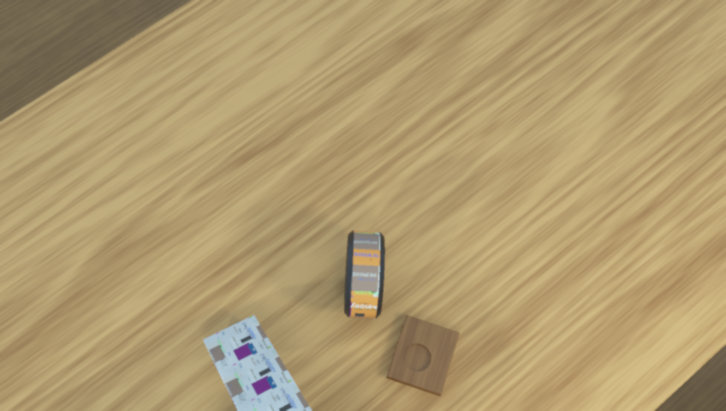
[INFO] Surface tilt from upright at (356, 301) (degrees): 34
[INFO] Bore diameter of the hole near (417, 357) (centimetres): 2.8
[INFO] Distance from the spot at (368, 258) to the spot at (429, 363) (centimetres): 13.1
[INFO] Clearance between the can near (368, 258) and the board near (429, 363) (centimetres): 2.8
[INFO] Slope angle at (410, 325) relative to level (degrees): 0
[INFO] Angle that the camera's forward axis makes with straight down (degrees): 22
